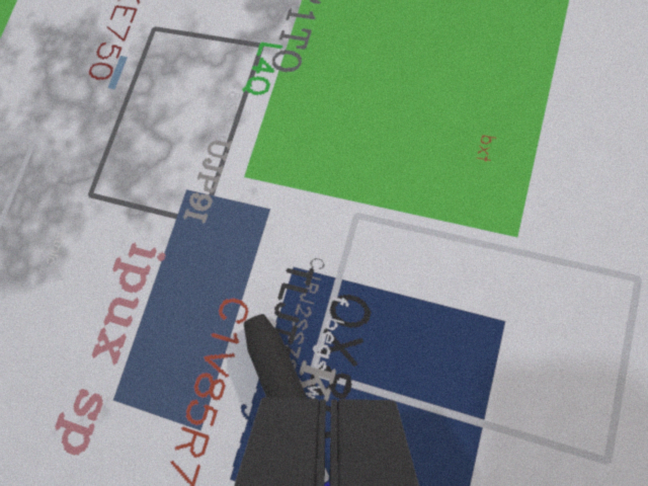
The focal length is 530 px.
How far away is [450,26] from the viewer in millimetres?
153

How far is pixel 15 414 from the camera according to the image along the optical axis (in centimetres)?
14.8

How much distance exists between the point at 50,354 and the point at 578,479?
0.462 feet

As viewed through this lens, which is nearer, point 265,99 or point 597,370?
point 597,370

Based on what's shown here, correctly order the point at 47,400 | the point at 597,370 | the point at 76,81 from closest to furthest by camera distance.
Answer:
the point at 597,370, the point at 47,400, the point at 76,81

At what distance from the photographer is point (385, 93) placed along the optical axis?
15.2 centimetres

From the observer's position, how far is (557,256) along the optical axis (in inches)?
5.23

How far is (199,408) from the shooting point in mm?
139

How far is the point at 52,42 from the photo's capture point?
0.583 ft

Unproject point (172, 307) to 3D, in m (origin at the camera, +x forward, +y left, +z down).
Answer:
(0.147, 0.042, 0.018)

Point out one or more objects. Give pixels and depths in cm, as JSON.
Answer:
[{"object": "plug", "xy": [271, 360], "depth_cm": 13.0}]

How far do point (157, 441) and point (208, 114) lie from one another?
9.4 centimetres

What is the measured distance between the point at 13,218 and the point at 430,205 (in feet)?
0.415

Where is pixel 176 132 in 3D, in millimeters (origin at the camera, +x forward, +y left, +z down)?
(161, 45, -34)

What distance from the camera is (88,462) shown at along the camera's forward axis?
141 mm

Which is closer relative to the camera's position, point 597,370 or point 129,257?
point 597,370

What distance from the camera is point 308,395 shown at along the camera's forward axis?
0.135 metres

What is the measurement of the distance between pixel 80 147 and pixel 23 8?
0.061 m
